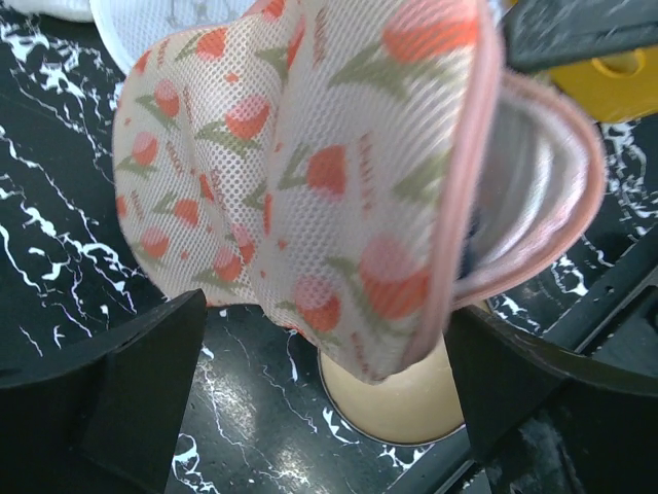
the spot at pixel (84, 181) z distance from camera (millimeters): 313
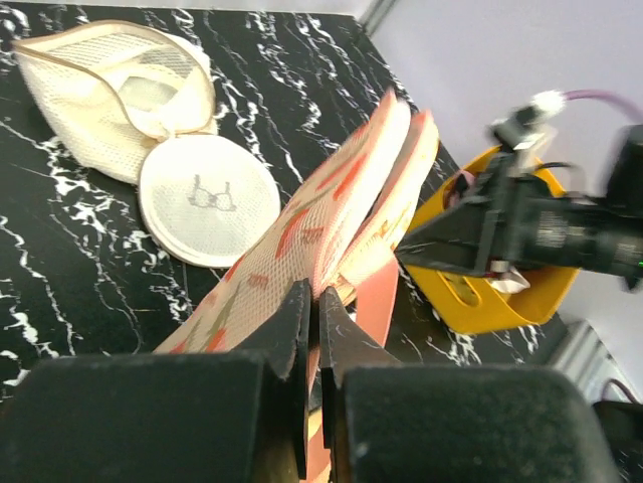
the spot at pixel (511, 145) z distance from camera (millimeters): 349
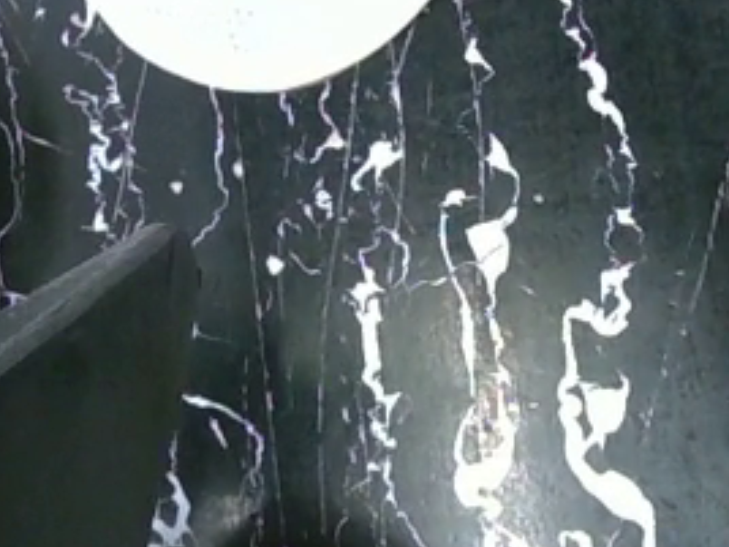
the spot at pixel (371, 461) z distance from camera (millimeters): 371
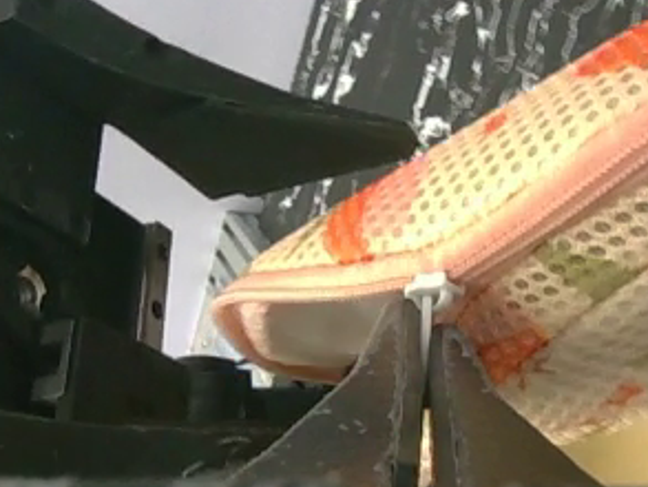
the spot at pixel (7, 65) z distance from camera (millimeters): 229
